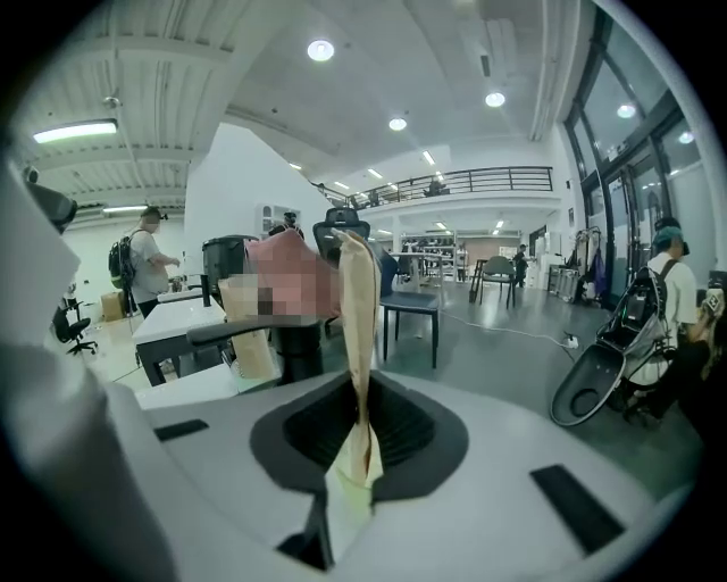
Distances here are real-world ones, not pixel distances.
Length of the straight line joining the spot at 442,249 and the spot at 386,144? ~14.1 ft
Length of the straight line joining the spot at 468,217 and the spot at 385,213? ~9.5 ft
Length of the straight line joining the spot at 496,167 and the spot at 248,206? ~21.2 ft
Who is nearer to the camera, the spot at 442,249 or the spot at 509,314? the spot at 509,314
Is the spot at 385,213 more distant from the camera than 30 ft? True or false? false
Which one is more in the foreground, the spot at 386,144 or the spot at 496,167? the spot at 496,167
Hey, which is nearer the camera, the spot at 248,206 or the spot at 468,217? the spot at 248,206
